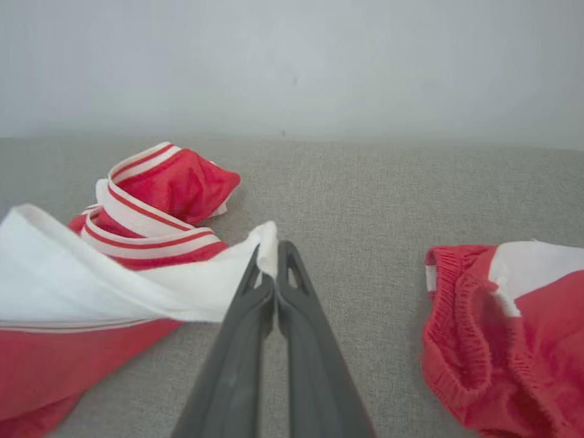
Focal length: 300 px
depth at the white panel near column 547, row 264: 18.5 cm
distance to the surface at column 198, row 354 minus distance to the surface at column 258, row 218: -6.7 cm
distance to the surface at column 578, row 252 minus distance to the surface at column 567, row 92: -17.8 cm
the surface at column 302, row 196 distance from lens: 27.6 cm
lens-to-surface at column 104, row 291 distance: 9.2 cm
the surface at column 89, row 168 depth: 32.3 cm
